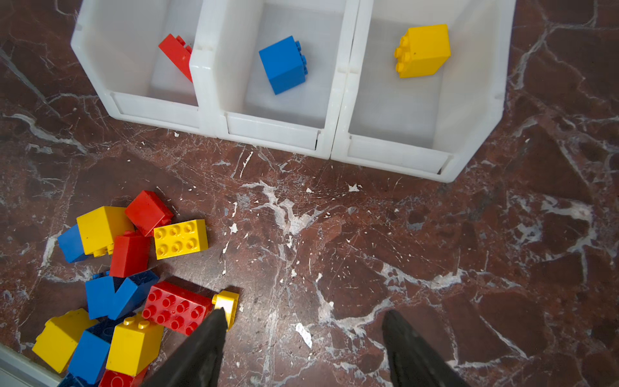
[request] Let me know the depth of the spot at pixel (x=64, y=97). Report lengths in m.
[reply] 0.276 metres
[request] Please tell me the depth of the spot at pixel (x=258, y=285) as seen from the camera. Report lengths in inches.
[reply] 9.5 inches
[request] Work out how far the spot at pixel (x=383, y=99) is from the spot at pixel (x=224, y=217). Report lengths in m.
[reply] 0.221 metres
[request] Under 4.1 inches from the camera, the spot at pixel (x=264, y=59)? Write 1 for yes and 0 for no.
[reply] 0
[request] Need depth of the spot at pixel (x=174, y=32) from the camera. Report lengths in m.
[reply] 0.271 metres
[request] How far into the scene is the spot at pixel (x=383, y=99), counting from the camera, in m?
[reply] 0.249 metres
